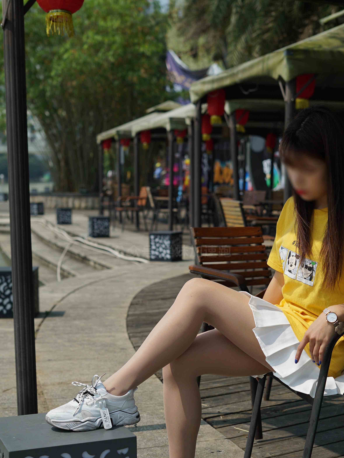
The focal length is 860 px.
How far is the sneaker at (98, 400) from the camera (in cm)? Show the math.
Opposite edges: (45, 417), (137, 409)
Actual size parallel to the image plane ~ 27.4 cm
Size in the image = sqrt((137 - 45)**2 + (417 - 409)**2) = 92 px
Depth = focal length * actual size / size in the image = 860 * 27.4 / 92 = 256.1 cm
